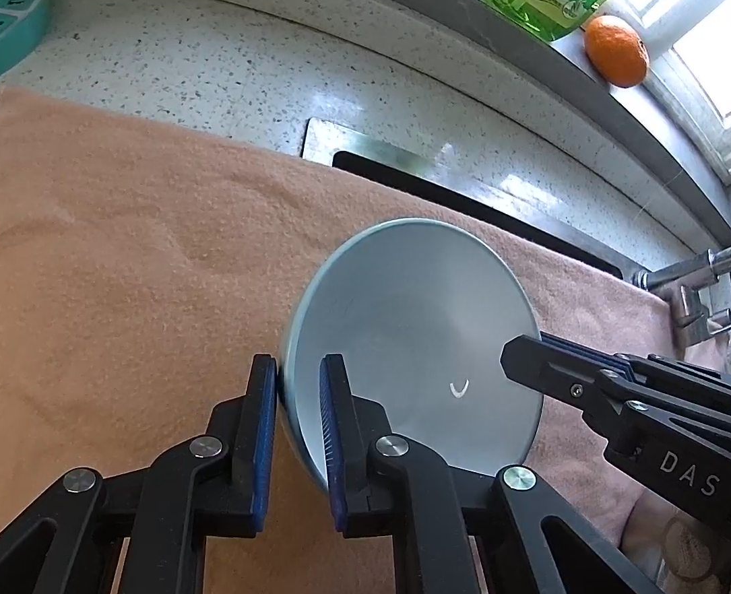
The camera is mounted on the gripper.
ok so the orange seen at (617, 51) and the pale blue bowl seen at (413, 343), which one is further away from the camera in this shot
Seen from the camera, of the orange seen at (617, 51) and the pale blue bowl seen at (413, 343) the further one is the orange.

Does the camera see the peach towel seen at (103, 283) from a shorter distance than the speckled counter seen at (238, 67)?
yep

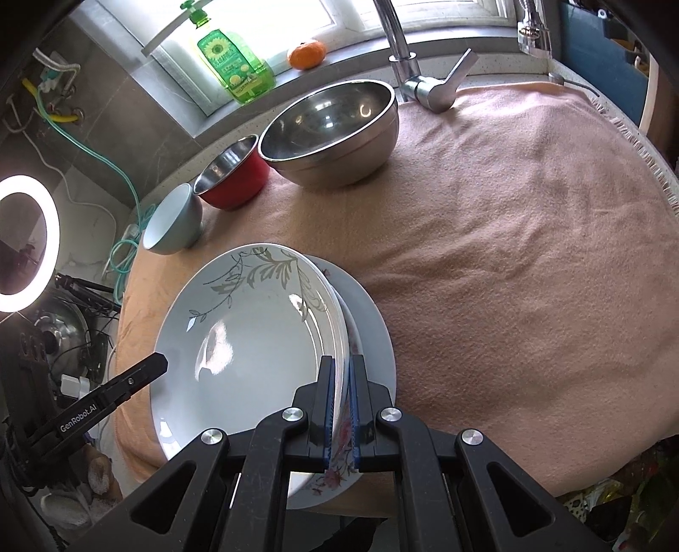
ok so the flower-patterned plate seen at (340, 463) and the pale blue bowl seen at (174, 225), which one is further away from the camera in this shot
Seen from the camera, of the flower-patterned plate seen at (340, 463) and the pale blue bowl seen at (174, 225) the further one is the pale blue bowl.

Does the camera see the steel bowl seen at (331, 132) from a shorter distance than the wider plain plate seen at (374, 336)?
nope

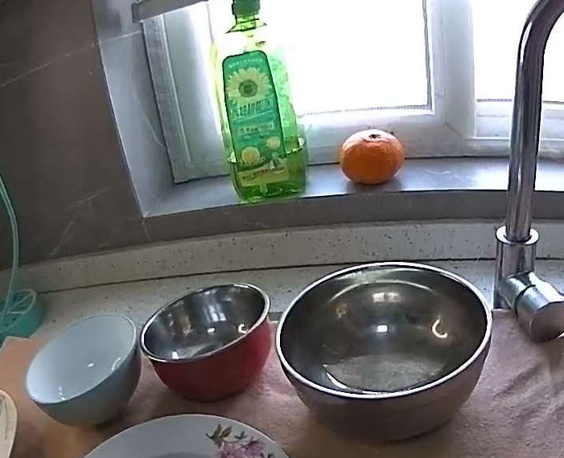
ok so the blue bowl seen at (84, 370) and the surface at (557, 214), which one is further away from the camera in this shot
Seen from the camera, of the blue bowl seen at (84, 370) and the surface at (557, 214) the further one is the surface at (557, 214).

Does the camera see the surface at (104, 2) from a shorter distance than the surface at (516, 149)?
nope

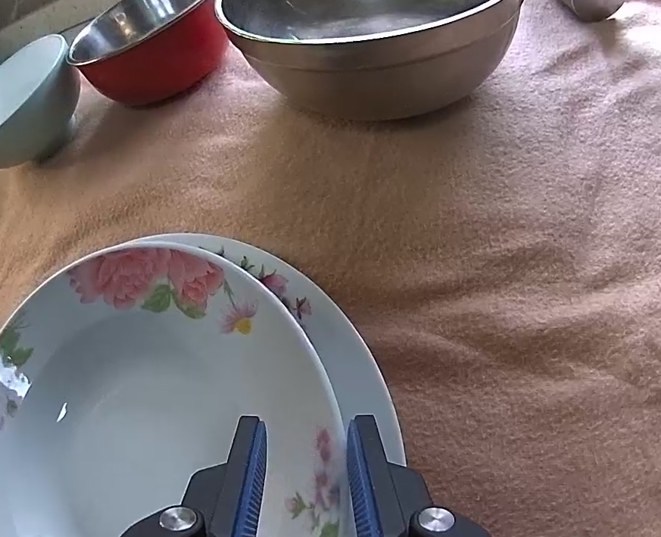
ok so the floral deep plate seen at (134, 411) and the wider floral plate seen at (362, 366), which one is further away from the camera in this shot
Seen from the camera, of the floral deep plate seen at (134, 411) and the wider floral plate seen at (362, 366) the further one is the floral deep plate.

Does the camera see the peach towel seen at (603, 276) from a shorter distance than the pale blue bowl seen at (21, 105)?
yep

